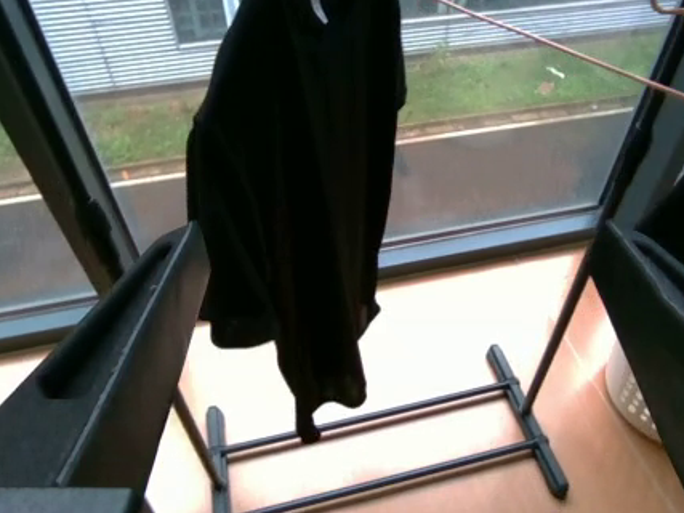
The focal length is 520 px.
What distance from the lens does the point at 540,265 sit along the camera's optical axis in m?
1.622

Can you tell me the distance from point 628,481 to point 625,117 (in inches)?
38.92

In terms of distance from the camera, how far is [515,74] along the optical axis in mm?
1274

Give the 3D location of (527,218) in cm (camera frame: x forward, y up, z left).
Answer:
(169.2, 12.3, -61.0)

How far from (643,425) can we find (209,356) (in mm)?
1114

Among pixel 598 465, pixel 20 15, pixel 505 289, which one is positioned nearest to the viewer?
pixel 20 15

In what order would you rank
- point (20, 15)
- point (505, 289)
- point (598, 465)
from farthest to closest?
point (505, 289) → point (598, 465) → point (20, 15)

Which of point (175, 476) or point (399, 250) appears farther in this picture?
point (399, 250)

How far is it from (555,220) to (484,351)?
562 millimetres

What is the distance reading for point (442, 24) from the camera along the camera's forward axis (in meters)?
1.153

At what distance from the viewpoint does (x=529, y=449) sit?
1.220 meters

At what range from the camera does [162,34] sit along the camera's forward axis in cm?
108.4

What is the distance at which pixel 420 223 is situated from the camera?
160.5 centimetres

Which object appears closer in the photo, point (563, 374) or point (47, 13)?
point (47, 13)

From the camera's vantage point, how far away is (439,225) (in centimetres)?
162.6

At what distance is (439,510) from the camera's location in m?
1.147

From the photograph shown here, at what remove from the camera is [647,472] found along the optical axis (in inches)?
46.30

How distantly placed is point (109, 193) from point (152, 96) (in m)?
0.282

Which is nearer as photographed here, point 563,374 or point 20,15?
point 20,15

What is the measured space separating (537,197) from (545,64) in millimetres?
485

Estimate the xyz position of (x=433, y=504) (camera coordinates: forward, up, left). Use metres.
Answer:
(1.156, -0.559, -0.206)

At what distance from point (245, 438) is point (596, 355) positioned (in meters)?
0.954

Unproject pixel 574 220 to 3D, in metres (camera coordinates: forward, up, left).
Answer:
(1.685, 0.118, -0.763)
